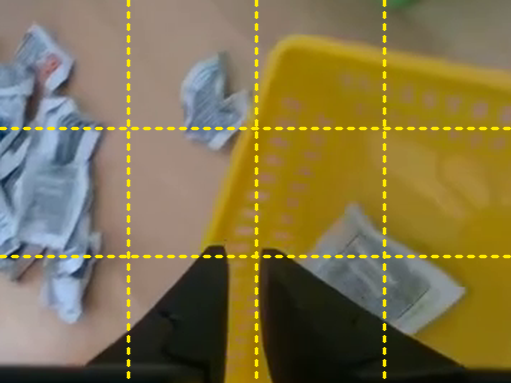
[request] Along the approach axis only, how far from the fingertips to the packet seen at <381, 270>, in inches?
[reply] 1.9
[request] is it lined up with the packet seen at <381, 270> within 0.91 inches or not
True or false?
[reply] False.
